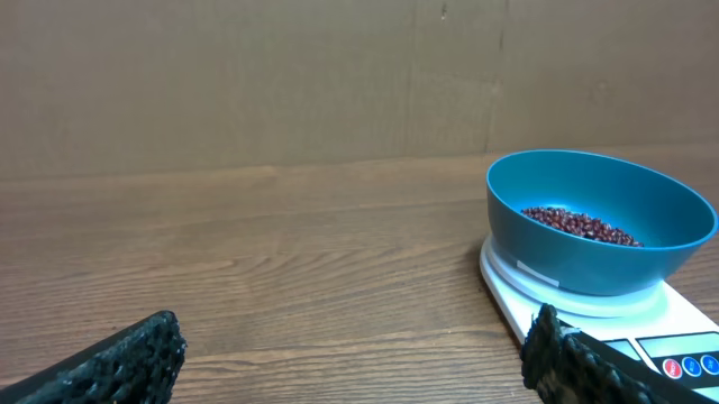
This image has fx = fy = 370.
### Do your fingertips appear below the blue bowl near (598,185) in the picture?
Yes

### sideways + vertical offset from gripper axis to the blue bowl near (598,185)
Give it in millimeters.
Right: 242 millimetres, down: 74 millimetres

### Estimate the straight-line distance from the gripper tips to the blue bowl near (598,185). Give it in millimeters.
369 millimetres

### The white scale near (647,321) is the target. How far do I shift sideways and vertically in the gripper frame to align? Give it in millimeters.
Right: 228 millimetres, down: 138 millimetres

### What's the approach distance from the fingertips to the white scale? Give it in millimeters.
145 millimetres

